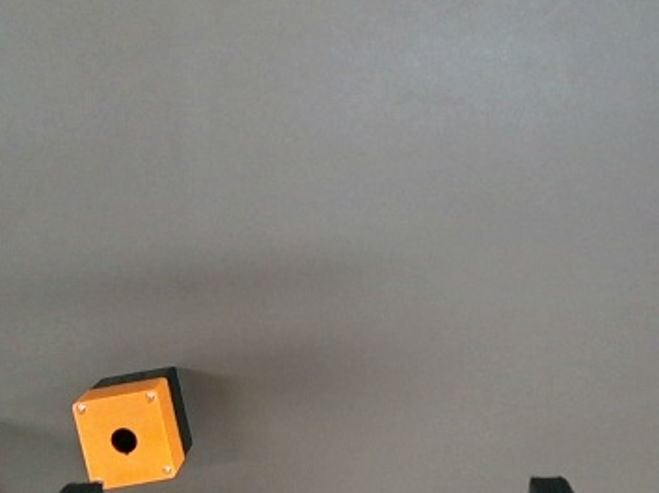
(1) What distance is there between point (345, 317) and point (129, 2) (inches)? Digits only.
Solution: 13.0
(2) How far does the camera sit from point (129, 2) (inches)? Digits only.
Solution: 24.2
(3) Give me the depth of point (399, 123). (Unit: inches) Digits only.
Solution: 24.3
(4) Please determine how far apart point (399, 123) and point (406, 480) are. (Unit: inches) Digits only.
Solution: 12.9
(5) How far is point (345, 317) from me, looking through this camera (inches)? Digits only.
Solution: 25.5
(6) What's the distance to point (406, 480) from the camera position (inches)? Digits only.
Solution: 26.3
